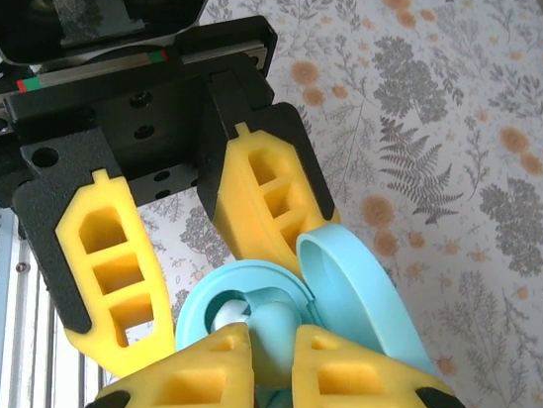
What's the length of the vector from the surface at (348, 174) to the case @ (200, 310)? 407 millimetres.
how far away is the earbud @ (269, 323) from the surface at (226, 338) 11 millimetres.
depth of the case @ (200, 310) 98 millimetres.
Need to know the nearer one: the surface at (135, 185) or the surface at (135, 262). The surface at (135, 262).
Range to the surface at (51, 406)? 359 millimetres.
